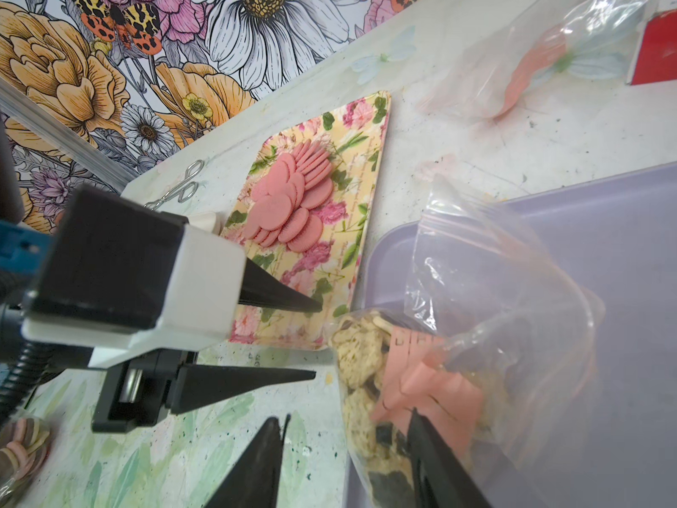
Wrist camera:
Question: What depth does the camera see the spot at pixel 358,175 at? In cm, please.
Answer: 31.4 cm

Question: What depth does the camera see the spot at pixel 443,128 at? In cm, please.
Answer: 28.9 cm

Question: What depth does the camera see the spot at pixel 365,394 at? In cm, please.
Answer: 14.1 cm

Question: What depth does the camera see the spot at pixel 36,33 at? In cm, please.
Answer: 59.2 cm

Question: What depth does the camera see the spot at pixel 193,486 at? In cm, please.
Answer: 22.3 cm

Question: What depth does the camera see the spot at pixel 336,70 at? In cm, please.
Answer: 49.3 cm

